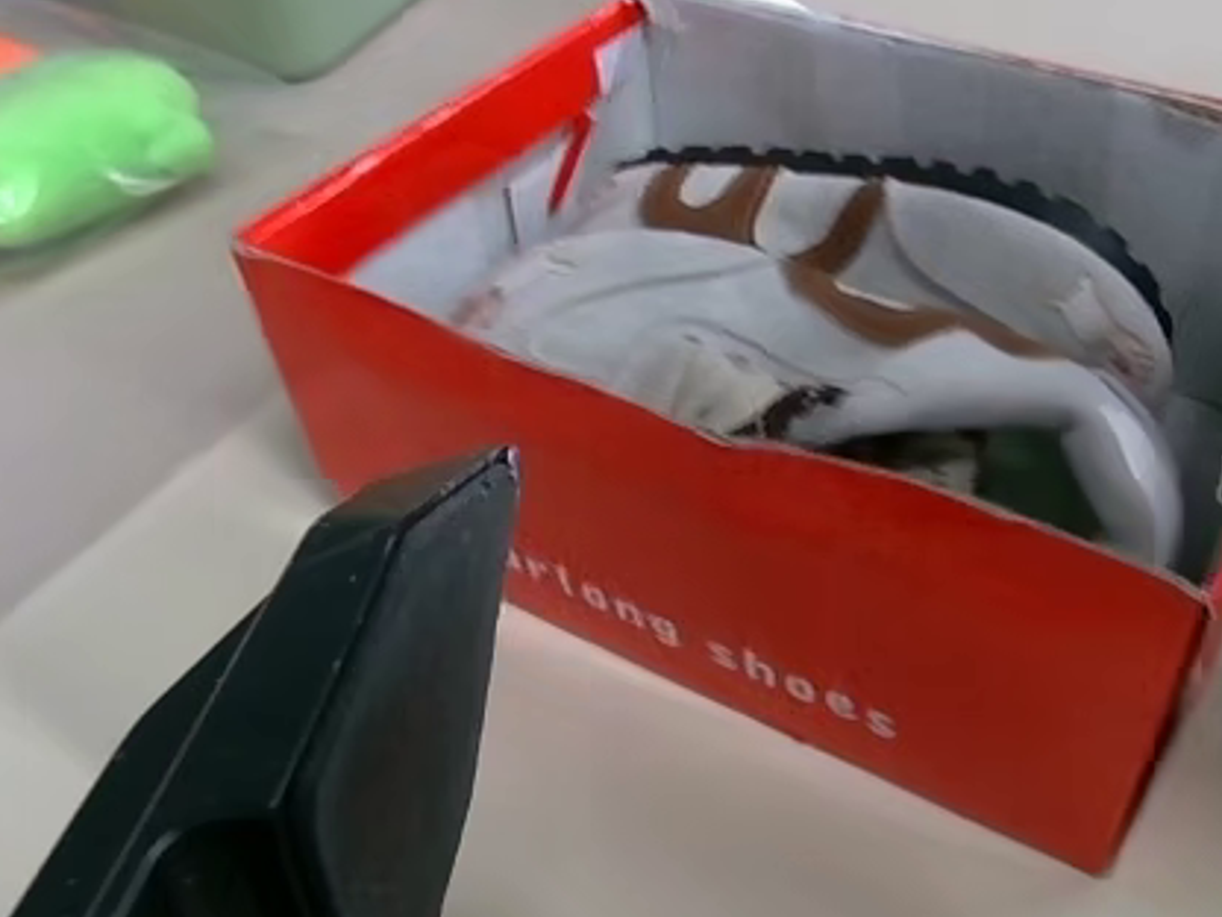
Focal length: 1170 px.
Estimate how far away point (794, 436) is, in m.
0.19
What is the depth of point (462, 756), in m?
0.09
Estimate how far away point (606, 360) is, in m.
0.21
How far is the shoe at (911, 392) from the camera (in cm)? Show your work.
Actual span ≈ 13.7 cm
Edge pixels: (502, 270), (1172, 471)
Span in the image = √((1172 - 502)² + (471 - 270)²) = 700 px
Depth = focal length · actual span / span in the image = 1170 · 13.7 / 700 = 22.9 cm
